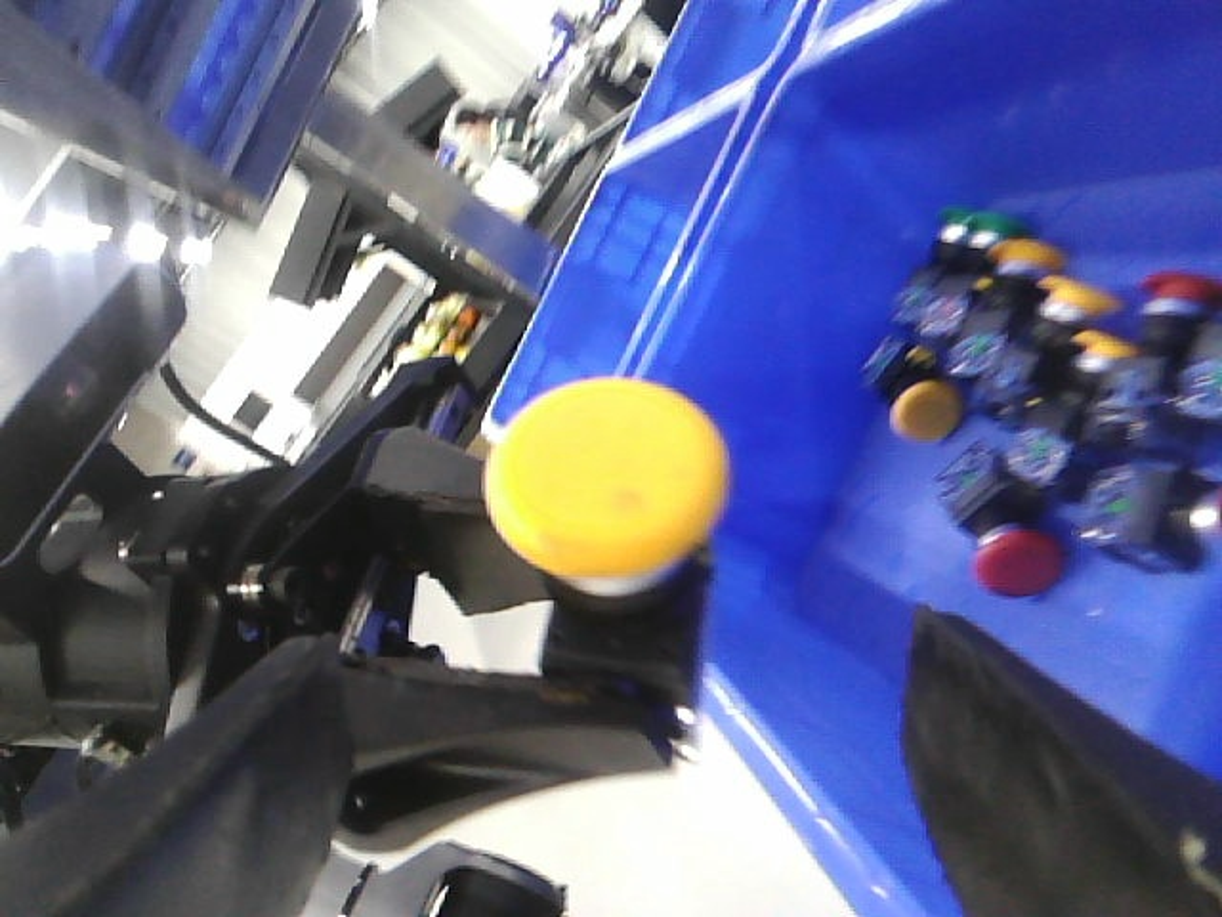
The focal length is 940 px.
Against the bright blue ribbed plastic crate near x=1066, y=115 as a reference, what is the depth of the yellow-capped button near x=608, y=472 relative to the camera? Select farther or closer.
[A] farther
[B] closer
[B] closer
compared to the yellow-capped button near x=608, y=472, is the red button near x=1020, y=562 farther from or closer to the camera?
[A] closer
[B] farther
[B] farther
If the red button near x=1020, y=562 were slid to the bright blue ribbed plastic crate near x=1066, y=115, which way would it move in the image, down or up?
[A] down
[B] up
[B] up
